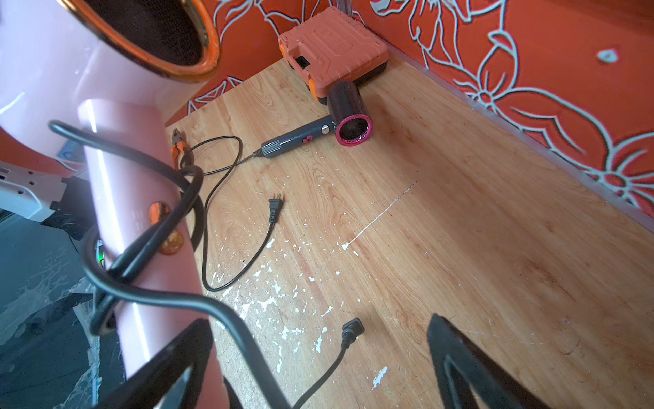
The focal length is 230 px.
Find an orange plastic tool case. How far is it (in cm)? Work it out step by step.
Location: (330, 48)
Opposite edges: (297, 72), (369, 31)
Span in the image = √((369 - 297)² + (72 - 31)²) = 83 px
True span ≈ 19.7 cm
Depth = focal length × true span / span in the image = 230 × 19.7 / 83 = 54.6 cm
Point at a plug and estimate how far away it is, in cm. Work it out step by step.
Location: (353, 328)
Opposite edges: (342, 339), (361, 321)
Span in the image = √((361 - 342)² + (339 - 321)²) = 26 px
True span ≈ 3.5 cm
Depth = focal length × true span / span in the image = 230 × 3.5 / 26 = 31.0 cm
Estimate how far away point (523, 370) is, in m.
0.28
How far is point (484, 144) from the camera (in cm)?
42.4
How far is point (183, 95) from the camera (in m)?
0.12
